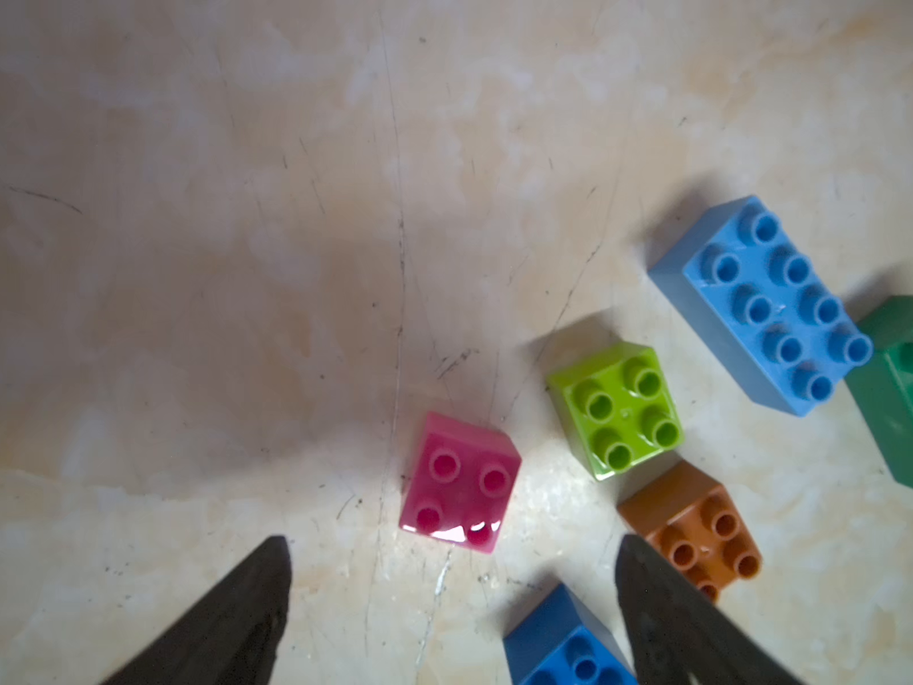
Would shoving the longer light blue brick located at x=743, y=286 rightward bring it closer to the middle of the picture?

no

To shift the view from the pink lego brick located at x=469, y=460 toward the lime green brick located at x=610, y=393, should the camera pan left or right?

right

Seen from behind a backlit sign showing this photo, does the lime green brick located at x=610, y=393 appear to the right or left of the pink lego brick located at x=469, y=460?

left

